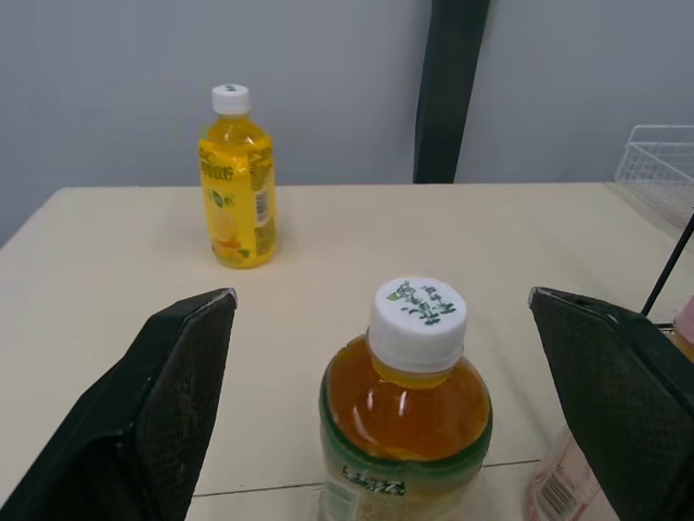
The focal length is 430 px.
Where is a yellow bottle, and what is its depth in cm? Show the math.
Pixel: (236, 168)
Endpoints: (230, 83), (244, 267)
Size in the image = sqrt((244 - 230)^2 + (267 - 83)^2) = 185 px
Real size ≈ 15.5 cm
Depth = focal length * real size / size in the image = 430 * 15.5 / 185 = 36.0 cm
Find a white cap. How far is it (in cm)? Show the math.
Pixel: (420, 314)
Endpoints: (371, 319), (464, 330)
Size in the image = sqrt((464 - 371)^2 + (330 - 319)^2) = 94 px
Real size ≈ 2.8 cm
Depth = focal length * real size / size in the image = 430 * 2.8 / 94 = 12.8 cm
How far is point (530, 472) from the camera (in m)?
0.247
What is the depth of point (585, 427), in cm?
7.9
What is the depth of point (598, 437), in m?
0.075
